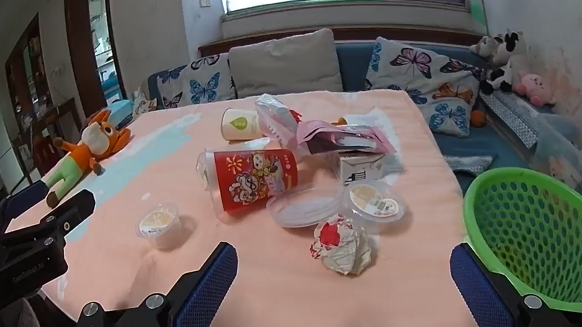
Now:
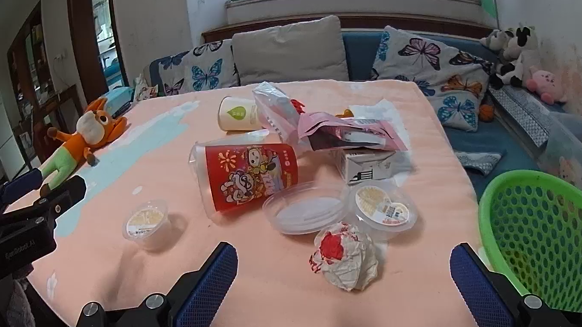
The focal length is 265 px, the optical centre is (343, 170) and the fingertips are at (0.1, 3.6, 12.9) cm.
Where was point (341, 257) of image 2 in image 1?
[338, 243]
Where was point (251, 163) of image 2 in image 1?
[256, 167]
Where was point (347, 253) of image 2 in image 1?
[343, 240]
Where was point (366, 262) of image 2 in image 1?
[360, 248]
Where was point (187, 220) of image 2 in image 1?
[196, 220]
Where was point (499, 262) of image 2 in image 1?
[489, 256]
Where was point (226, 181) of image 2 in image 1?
[233, 182]
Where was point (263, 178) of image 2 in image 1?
[266, 180]
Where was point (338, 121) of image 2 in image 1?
[333, 128]
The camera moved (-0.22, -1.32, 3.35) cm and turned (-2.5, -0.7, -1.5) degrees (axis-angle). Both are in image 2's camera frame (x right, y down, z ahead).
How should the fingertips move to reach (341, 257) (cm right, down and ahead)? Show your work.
Same point in image 1: (338, 243)
Lens distortion: too large to triangulate
Depth by eye ≈ 20.2 cm
Right of the camera ≈ -0.2 cm
Down from the camera ≈ 6.9 cm
Offset = (right, down, depth) - fingertips = (-0.2, 6.9, 20.2) - (0.1, 3.6, 12.9) = (-0.3, 3.3, 7.3) cm
Is that point where the fingertips would close? no
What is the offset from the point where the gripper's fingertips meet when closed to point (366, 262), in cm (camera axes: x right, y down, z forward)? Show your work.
Same point in image 1: (360, 248)
Lens distortion: small
With the camera's turn undone = (360, 248) rotated by (2.5, 0.7, 1.5) degrees = (361, 236)
Disparity in y = 236 - 262 = -26 px
Pixels from centre = 236 - 170 = 66 px
Depth = (focal length × move down - pixels from centre × move ahead) / disparity = (265 × (-1.32) - 66 × 3.35) / (-26) = (-349.8 - 221.1) / (-26) = -570.9 / (-26) = 22.0 cm
Right of the camera ≈ 1.9 cm
Down from the camera ≈ 8.0 cm
Offset = (right, down, depth) - fingertips = (1.9, 8.0, 22.0) - (0.1, 3.6, 12.9) = (1.8, 4.4, 9.1) cm
Is that point where the fingertips would close? no
